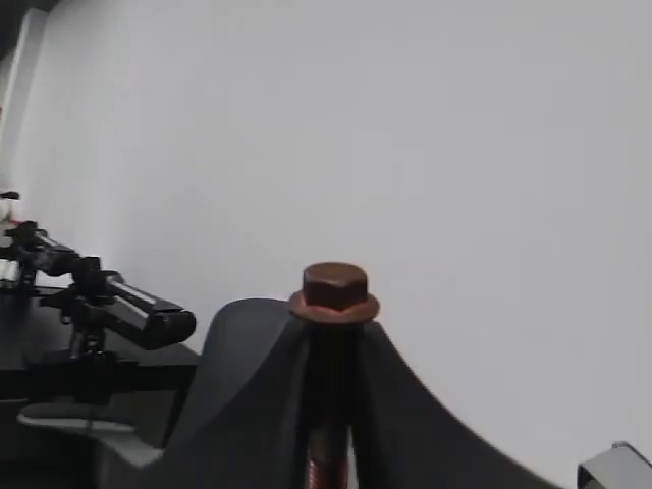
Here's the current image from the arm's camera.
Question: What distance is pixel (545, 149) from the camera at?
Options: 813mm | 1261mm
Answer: 813mm

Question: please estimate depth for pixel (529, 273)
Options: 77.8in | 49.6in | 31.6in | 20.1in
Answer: 31.6in

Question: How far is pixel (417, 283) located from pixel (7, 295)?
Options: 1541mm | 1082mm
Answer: 1541mm

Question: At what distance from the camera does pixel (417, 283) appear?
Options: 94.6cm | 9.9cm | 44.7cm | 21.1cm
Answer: 94.6cm

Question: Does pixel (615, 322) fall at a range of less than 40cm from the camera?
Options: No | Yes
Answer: No

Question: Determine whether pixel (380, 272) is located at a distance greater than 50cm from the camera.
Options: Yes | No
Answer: Yes

